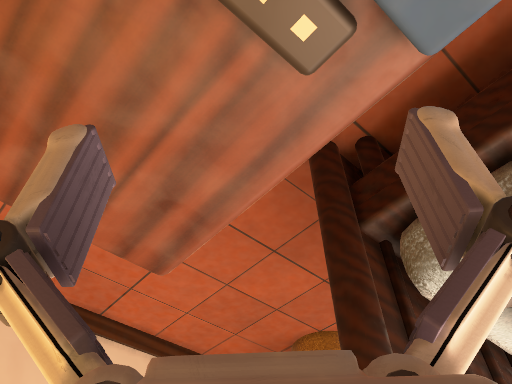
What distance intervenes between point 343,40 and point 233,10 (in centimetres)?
7.3

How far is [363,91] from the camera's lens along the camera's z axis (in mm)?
311

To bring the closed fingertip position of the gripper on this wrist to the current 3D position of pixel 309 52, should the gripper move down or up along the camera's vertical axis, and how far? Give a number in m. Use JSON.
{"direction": "up", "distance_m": 0.077}

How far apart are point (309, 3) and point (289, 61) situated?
3.9cm

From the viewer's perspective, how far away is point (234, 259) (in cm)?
168.3

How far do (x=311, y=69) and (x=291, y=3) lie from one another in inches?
1.81

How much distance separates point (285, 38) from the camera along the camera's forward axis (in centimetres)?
26.5

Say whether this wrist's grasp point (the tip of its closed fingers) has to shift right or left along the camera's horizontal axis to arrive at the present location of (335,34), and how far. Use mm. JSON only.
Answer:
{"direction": "right", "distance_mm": 52}

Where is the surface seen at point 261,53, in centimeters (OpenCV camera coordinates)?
(0.4, -9.8, 29.1)

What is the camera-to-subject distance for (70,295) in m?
1.843

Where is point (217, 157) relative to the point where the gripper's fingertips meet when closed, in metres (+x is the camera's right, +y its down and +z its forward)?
(-0.032, -0.014, 0.216)

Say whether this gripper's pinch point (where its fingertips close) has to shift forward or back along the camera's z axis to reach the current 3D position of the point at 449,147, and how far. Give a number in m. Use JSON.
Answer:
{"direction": "back", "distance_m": 0.026}

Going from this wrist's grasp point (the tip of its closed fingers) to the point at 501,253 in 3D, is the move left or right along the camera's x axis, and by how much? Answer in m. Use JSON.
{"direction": "right", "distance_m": 0.052}

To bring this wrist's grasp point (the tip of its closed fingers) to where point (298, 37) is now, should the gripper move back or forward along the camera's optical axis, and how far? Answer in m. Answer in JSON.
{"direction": "forward", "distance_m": 0.129}

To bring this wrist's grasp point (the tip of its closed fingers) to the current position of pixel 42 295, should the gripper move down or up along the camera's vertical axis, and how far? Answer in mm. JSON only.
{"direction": "down", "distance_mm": 36}

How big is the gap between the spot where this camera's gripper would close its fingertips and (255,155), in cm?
21.6

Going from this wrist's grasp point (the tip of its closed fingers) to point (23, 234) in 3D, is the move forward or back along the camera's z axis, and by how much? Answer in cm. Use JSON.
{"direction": "back", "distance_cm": 3.4}

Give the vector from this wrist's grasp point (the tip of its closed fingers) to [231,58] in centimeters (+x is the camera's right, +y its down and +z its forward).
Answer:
(-1.6, -8.0, 15.7)

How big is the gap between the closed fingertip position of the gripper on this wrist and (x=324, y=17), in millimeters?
159

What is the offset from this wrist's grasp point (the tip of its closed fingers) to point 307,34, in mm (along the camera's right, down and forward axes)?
(34, -86, 128)
